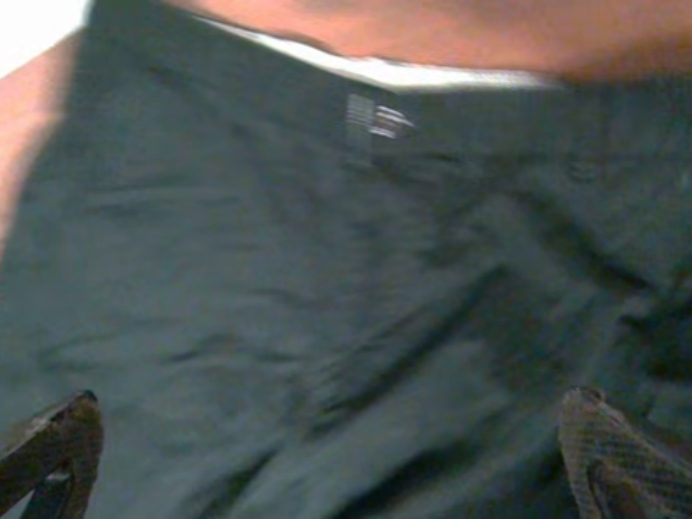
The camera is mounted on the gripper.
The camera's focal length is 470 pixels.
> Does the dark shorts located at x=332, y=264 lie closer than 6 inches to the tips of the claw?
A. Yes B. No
B
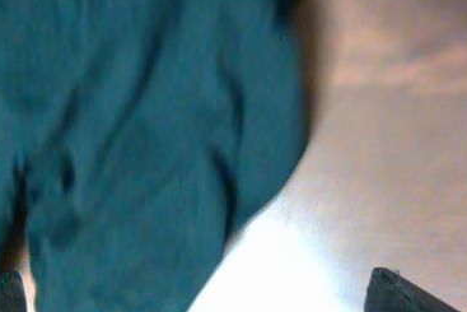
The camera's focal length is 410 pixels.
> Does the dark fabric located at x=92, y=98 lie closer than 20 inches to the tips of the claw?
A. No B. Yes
B
